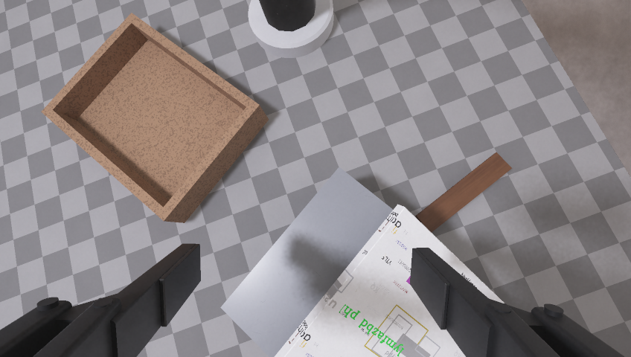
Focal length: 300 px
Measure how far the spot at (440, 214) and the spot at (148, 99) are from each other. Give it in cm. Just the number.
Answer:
32
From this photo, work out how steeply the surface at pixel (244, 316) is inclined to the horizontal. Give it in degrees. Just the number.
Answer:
0
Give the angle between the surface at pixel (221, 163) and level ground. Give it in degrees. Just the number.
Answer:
90
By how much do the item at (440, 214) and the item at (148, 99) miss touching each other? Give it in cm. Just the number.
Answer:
17
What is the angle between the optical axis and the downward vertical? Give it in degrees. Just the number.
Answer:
12
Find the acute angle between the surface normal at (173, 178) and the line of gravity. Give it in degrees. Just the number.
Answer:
0
